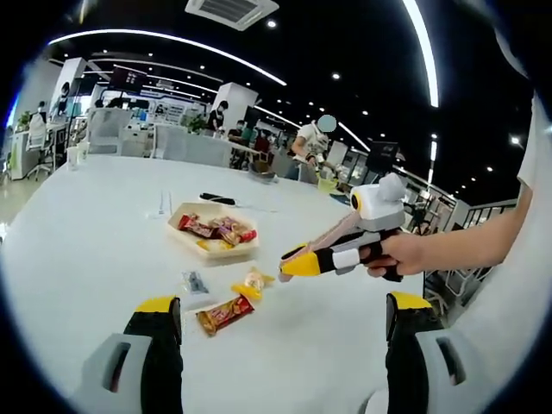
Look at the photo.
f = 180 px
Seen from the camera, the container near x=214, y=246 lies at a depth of 32.4 cm.
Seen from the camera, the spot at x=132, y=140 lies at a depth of 156.5 cm.
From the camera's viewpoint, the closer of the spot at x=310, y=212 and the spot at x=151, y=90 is the spot at x=310, y=212.
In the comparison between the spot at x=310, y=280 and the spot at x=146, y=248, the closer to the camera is the spot at x=146, y=248.
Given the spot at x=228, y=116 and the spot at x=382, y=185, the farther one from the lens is the spot at x=228, y=116.
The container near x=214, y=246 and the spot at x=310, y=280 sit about 21.0 cm from each other.
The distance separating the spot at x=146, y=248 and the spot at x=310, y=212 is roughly 69.2 cm.
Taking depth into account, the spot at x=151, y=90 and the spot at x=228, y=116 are 344.3 cm apart.
